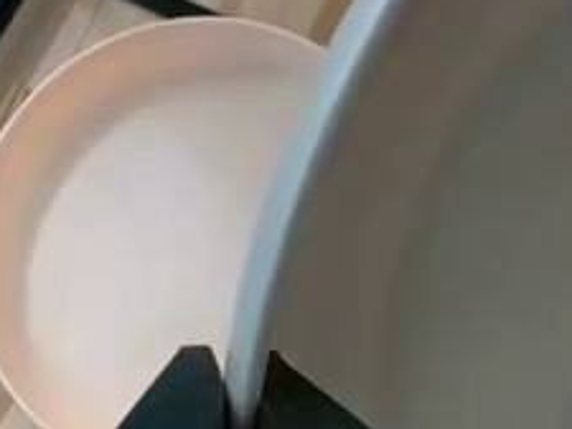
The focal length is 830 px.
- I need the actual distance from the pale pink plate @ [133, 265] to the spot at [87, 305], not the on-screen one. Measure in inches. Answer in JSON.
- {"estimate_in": 1.0}
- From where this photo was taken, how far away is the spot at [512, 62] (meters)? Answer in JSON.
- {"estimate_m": 0.131}
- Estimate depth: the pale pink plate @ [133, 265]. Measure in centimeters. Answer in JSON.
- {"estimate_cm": 34.3}
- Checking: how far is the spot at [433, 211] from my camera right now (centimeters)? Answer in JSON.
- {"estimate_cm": 13.2}
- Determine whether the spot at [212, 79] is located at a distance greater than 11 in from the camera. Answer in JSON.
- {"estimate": true}
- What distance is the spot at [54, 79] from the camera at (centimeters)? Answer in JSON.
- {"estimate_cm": 34.3}
